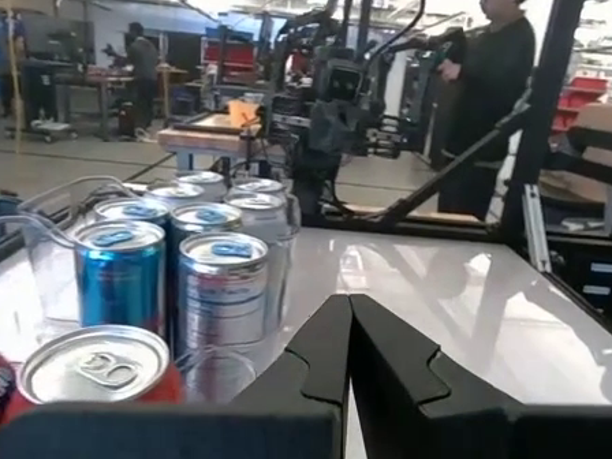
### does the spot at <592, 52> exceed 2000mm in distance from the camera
yes

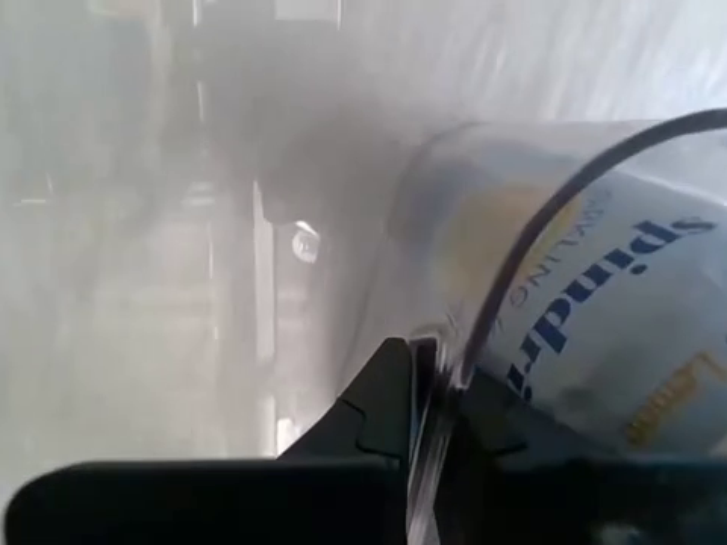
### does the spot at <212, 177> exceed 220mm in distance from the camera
no

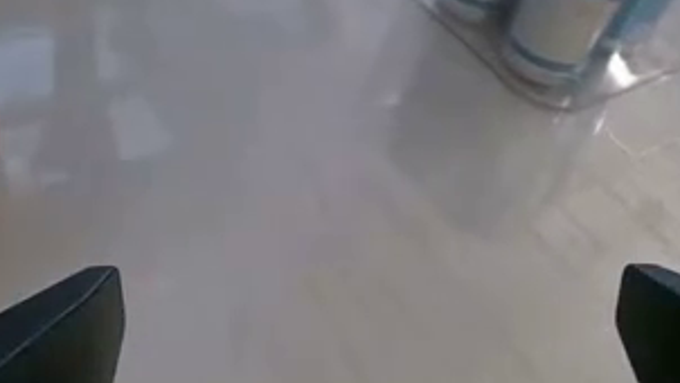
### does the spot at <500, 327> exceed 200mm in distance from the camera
yes

